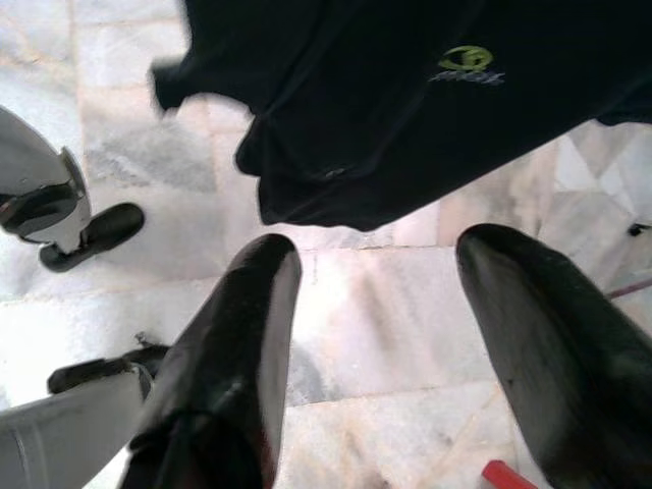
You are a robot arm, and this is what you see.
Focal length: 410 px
**Question:** Quick one: the spot at pixel (x=569, y=288) or the spot at pixel (x=38, y=311), which is farther out from the camera?
**Answer:** That would be the spot at pixel (x=38, y=311).

**Question:** So how far away from us is the spot at pixel (x=528, y=193) in this picture? In centimetres, please. Roughly is fine.
**Answer:** Maybe 103 centimeters.

**Question:** The spot at pixel (x=627, y=218) — depth? In centimetres, please. Roughly is fine.
**Answer:** The camera is 111 centimeters from the spot at pixel (x=627, y=218).

**Question:** i need the depth for the spot at pixel (x=581, y=311)
In centimetres, please. Roughly is fine.
**Answer:** It's about 6 centimeters away.

**Question:** Tell me how far into the scene the spot at pixel (x=562, y=191) sits, measured from the camera. In centimetres, please. Roughly is fine.
**Answer:** Around 106 centimeters.

**Question:** distance from camera to the spot at pixel (x=611, y=166)? In centimetres, please. Roughly is fine.
**Answer:** It's about 112 centimeters away.

**Question:** how far apart the spot at pixel (x=569, y=288) and the spot at pixel (x=611, y=166)
In centimetres, please. Roughly is fine.
**Answer:** Around 131 centimeters, point to point.

